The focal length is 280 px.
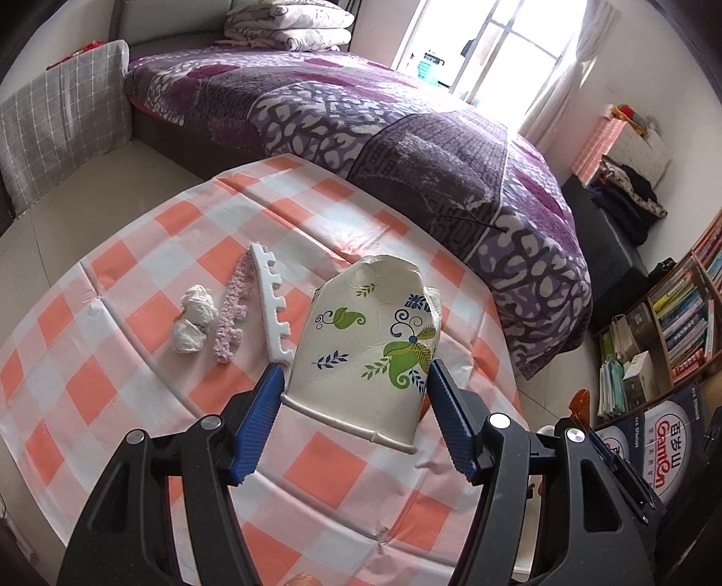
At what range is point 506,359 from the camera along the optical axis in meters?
0.370

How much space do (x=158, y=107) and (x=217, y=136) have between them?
37.3 cm

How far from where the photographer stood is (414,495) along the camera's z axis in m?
0.217

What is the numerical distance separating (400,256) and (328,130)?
29.1cm

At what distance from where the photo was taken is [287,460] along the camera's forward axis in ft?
0.684

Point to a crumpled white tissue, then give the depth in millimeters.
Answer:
[194,325], 224 millimeters

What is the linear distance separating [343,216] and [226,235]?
17.0cm

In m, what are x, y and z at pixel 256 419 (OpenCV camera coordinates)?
(-0.031, 0.038, 0.078)

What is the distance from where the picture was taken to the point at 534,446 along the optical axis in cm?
6.1

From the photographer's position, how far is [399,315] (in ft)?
0.388

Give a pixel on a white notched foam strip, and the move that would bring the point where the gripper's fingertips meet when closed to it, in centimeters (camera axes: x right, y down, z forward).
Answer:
(273,307), offset (-8.1, -2.6, 13.6)

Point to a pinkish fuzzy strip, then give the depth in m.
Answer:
[230,316], 0.253 m

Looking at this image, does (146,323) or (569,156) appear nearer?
(146,323)

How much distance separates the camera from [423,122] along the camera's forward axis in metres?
0.538

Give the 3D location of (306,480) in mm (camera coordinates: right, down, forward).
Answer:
(-42, 158, 202)

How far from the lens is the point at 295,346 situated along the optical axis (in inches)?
10.71

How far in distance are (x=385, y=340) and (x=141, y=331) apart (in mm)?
258

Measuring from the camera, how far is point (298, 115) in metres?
0.459

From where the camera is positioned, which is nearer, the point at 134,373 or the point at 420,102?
the point at 134,373

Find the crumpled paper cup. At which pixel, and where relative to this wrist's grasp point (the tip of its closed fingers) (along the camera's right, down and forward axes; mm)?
(366, 347), offset (4, -15, -21)

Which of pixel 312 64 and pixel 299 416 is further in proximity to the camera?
pixel 312 64
